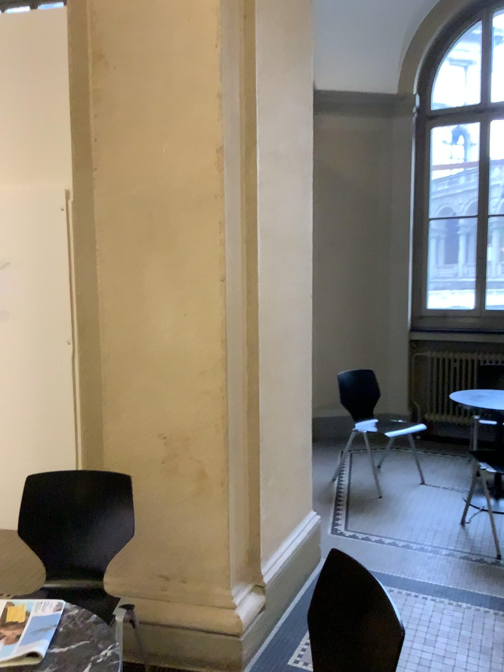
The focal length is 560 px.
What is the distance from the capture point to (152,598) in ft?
7.66

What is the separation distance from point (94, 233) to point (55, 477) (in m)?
0.98

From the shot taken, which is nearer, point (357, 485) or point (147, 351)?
point (147, 351)

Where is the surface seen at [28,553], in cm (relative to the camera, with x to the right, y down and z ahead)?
(-128, 125, 321)

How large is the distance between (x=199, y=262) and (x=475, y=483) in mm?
2344

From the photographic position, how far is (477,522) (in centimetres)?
347

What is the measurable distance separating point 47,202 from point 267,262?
1618 millimetres

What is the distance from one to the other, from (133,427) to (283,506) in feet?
2.90

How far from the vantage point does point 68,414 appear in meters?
3.39

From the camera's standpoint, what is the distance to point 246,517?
2.41 m

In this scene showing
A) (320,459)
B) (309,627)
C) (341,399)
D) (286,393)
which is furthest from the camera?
(320,459)

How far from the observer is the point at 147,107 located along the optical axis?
7.14 ft

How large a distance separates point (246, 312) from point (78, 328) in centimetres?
75

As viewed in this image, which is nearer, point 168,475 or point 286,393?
point 168,475

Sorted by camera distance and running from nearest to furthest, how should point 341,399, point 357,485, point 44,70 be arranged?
1. point 44,70
2. point 357,485
3. point 341,399

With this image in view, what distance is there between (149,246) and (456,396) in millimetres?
2408

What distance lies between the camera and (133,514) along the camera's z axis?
2350 mm

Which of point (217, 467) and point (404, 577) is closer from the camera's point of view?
point (217, 467)

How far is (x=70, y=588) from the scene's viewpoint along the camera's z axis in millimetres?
2031

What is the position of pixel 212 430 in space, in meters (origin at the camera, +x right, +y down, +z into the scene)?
(-0.16, 0.39, 2.25)

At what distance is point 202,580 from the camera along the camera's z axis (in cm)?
231

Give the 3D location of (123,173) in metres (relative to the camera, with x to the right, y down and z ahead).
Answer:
(-0.51, -0.64, 2.22)

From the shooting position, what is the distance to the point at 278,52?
2.49 metres
